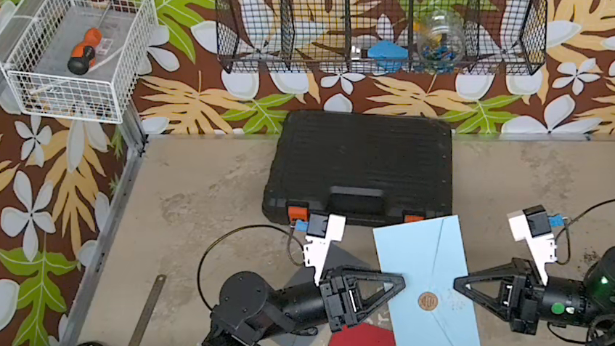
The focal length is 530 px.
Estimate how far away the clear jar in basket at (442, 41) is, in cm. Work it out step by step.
Opposite edges: (442, 9), (442, 73)
True size ≈ 11.4 cm
Apparent size = 73 − 9 = 64 px
Depth = focal length × true size ÷ apparent size = 530 × 11.4 ÷ 64 = 94.4 cm
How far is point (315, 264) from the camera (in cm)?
68.1
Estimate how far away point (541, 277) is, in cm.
64.4
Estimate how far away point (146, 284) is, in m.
0.994
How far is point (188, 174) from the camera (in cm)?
117.3
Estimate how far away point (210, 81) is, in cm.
115.5
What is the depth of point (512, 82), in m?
1.157
